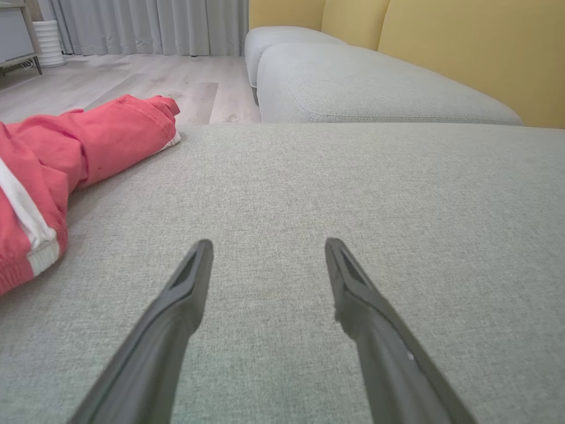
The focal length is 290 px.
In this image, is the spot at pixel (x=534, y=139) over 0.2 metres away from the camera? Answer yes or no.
yes
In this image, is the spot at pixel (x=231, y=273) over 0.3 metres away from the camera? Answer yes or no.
no
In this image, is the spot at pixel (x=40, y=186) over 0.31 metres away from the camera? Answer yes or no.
no
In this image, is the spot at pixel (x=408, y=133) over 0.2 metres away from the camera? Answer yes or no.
yes
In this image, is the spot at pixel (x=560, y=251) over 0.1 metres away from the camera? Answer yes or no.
yes
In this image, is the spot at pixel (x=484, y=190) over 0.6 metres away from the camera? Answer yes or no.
no
